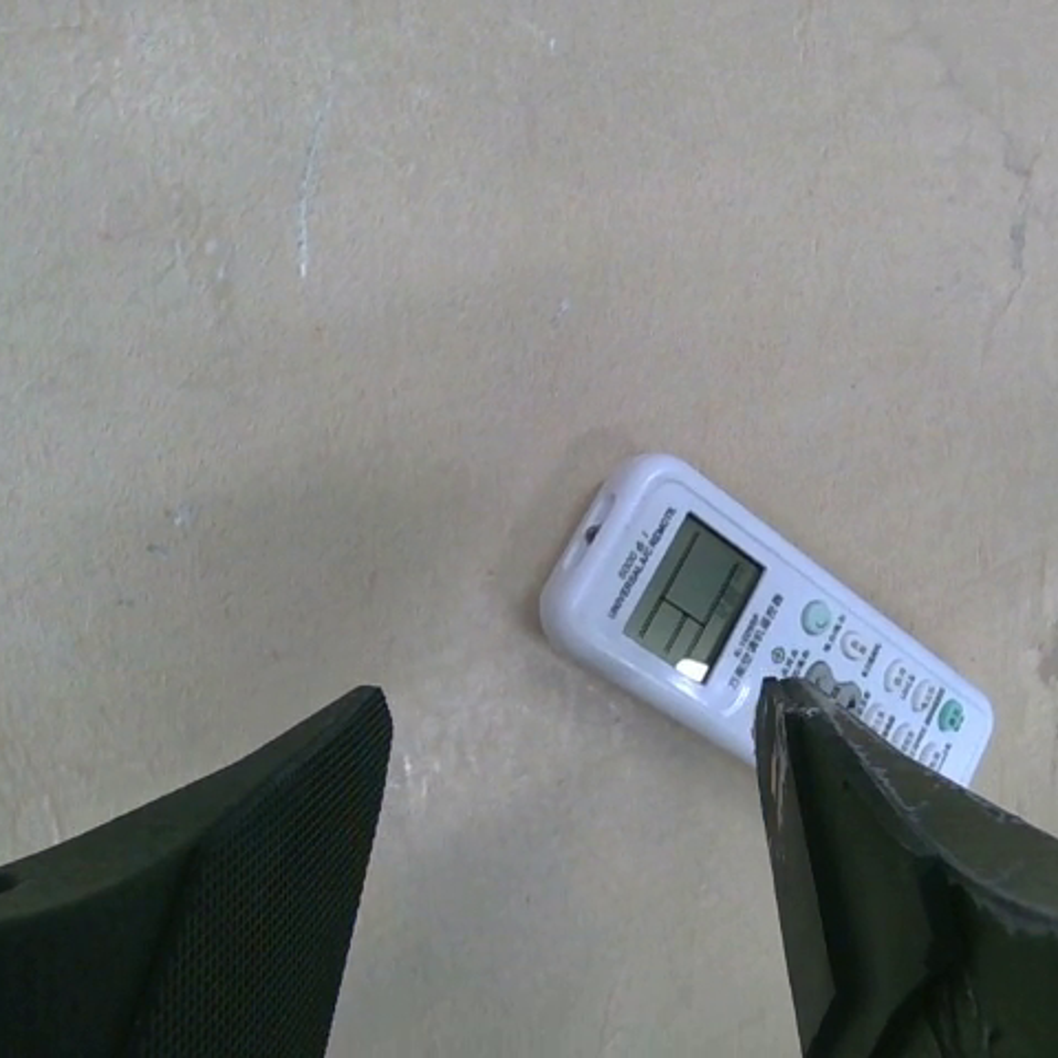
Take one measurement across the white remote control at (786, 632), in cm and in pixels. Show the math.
True span ~ 4.8 cm
Edge pixels: (717, 743), (824, 571)
Span in pixels = sqrt((824 - 717)**2 + (743 - 571)**2) = 203 px
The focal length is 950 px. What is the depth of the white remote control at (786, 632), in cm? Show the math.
Distance from the camera = focal length * true span / span in pixels = 950 * 4.8 / 203 = 22.5 cm
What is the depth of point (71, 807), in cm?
17.5
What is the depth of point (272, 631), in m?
0.190
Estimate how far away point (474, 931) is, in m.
0.213
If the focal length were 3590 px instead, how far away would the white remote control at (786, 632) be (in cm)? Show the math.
Distance from the camera = focal length * true span / span in pixels = 3590 * 4.8 / 203 = 84.9 cm
